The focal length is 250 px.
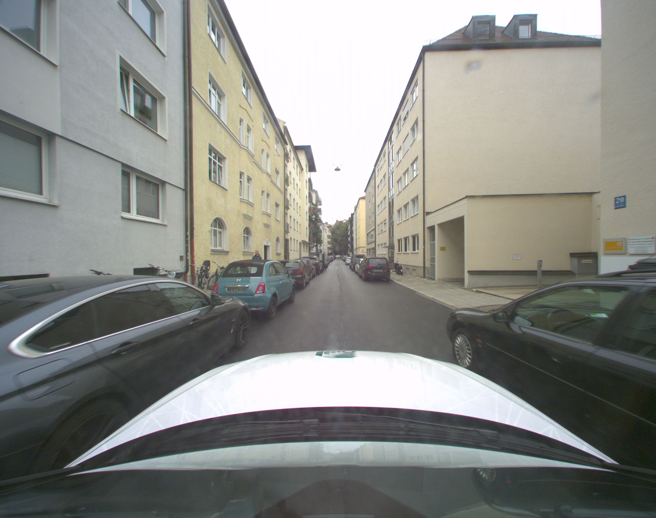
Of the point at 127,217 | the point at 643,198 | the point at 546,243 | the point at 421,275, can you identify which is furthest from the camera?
the point at 421,275

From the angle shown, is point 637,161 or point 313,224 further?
point 313,224

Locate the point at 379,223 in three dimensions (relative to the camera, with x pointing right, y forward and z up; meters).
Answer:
(6.43, 33.77, 4.57)

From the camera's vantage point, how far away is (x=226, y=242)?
12935 mm

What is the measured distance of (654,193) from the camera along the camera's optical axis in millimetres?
4533

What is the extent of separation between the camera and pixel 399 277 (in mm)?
17629

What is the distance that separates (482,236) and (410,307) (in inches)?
232

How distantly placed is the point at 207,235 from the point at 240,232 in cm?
380

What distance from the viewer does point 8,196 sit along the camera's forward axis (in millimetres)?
4351

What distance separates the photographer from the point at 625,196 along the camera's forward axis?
4.98 m

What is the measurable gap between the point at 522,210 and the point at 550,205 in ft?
3.78

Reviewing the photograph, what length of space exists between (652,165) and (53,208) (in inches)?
455

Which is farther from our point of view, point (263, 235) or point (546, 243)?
point (263, 235)

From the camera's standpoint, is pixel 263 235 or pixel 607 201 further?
pixel 263 235

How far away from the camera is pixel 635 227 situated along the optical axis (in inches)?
191

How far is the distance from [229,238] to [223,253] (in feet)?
3.58

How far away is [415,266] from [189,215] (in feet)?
48.5

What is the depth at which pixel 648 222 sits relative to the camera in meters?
4.64

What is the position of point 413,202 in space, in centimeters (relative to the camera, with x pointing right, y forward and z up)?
(633, 1918, 423)

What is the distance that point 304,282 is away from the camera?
40.1 ft

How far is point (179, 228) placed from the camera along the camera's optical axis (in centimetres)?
891

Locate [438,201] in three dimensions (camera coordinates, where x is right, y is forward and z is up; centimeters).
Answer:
(686, 1582, 353)

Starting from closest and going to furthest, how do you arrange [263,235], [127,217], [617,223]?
[617,223], [127,217], [263,235]
